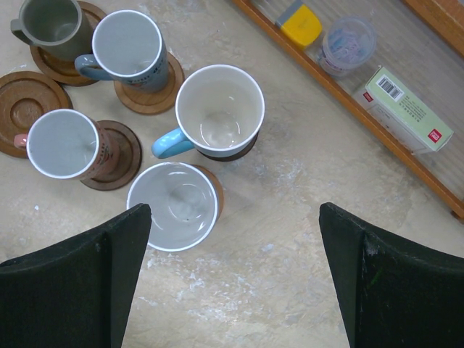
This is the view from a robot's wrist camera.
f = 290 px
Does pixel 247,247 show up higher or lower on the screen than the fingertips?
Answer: In the camera image, pixel 247,247 appears lower than the fingertips.
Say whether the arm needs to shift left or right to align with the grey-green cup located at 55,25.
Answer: From what I can see, left.
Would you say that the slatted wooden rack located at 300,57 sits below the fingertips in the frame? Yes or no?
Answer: No.
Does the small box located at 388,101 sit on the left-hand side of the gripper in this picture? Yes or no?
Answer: no
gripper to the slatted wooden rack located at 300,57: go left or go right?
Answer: For the slatted wooden rack located at 300,57, it's right.
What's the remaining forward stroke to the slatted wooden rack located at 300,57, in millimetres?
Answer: 258mm in the pointing direction.
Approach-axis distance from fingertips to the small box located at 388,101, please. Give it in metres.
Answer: 0.192m ahead.
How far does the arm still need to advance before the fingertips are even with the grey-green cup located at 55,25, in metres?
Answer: Something like 0.284m.
